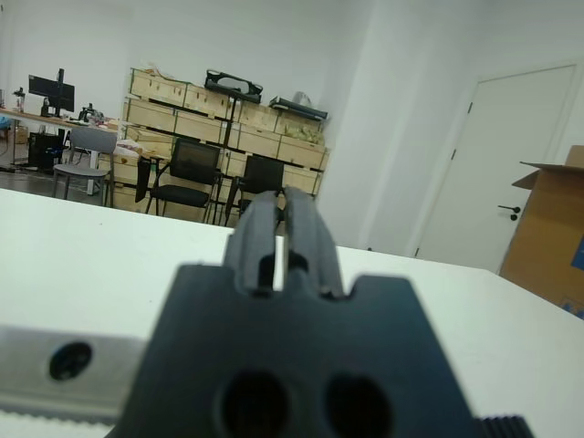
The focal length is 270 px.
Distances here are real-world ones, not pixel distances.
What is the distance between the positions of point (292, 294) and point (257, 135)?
3.01m

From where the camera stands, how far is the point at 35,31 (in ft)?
10.91

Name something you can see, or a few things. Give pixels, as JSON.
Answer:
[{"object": "cardboard box", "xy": [552, 229]}]

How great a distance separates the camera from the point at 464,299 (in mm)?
557

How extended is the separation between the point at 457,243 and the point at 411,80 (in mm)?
1615

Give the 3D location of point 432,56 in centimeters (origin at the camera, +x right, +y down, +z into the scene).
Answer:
(146.7, -157.4, 254.8)

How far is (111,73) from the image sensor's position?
3.58 m

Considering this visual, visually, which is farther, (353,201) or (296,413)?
(353,201)

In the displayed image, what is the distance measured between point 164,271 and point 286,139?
8.716 feet

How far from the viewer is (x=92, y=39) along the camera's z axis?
3.47 meters

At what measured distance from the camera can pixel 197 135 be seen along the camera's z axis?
9.423 feet

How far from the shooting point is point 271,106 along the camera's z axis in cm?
286.6

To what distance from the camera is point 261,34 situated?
2.93 m

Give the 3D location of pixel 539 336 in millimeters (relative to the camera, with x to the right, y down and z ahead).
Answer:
(471, 209, 469)

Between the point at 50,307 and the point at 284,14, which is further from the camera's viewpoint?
the point at 284,14

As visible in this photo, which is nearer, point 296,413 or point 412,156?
point 296,413

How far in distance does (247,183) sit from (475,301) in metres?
2.35

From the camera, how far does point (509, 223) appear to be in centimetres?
206.6
